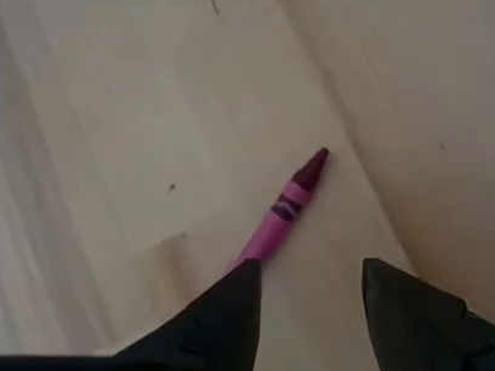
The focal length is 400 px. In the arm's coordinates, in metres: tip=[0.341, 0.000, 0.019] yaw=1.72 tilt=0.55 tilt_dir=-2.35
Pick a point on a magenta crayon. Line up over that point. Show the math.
Magenta crayon: at (271, 232)
Going straight down, the gripper lands at: (339, 272)
Offset right in the image ≈ -0.022 m
Offset up in the image ≈ 0.013 m
Image right, in the arm's axes = (cos(yaw), sin(yaw)) = (cos(1.72), sin(1.72)) = (-0.149, 0.989)
Image up, in the arm's axes = (-sin(yaw), cos(yaw)) = (-0.989, -0.149)
Move = offset right · image right + offset up · image up = -0.022 · (-0.149, 0.989) + 0.013 · (-0.989, -0.149) = (-0.010, -0.024) m
Target = tip + move = (0.341, 0.000) + (-0.010, -0.024) = (0.331, -0.024) m
Length of the move = √((-0.010)² + (-0.024)²) = 0.026 m
Already lined up (within 0.02 m)? 0.026 ≥ 0.02, so no
